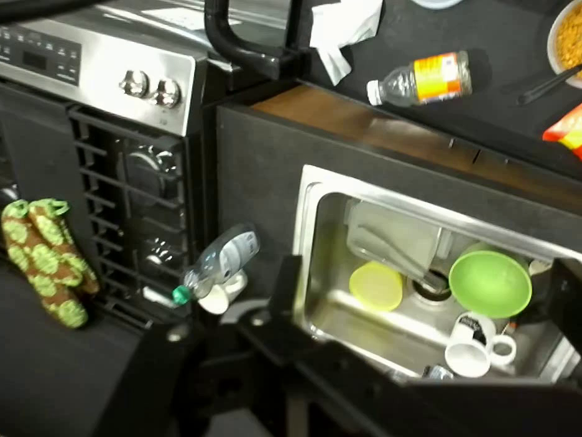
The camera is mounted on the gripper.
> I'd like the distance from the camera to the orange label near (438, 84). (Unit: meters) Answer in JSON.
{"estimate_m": 0.654}
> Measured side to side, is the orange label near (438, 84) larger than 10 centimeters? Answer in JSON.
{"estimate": false}
